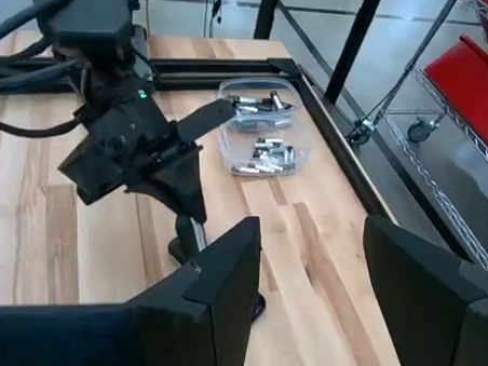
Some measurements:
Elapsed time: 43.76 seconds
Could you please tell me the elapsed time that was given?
43.76 seconds
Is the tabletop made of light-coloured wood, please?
Yes, it is.
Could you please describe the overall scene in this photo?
A black robot arm with cables reaches over a light wooden tabletop, with dark gripper fingers visible at the bottom of the view. Clear plastic containers holding small silver, cylindrical objects sit on the table near a black frame. Beyond the table there is a grey floor, some metal wire framework and a red object at the upper right.
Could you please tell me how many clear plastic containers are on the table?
Two containers.
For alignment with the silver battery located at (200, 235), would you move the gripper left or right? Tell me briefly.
From what I can see, left.
